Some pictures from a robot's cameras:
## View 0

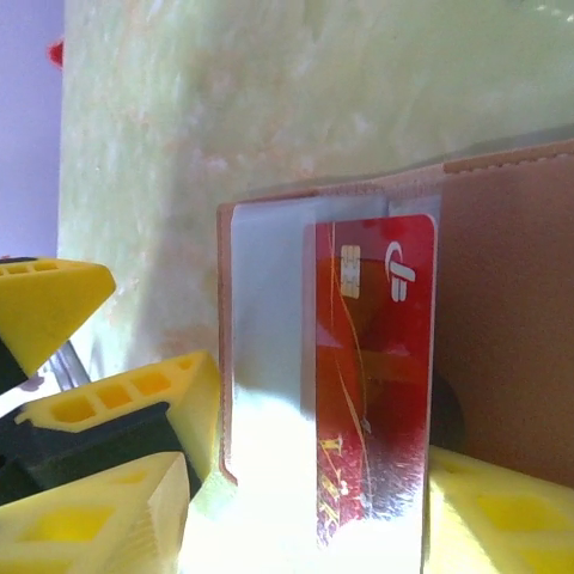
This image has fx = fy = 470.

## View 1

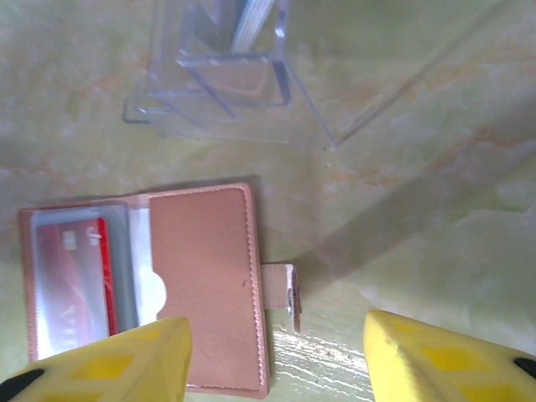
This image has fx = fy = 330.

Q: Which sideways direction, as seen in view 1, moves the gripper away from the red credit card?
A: right
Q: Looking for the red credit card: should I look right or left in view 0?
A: right
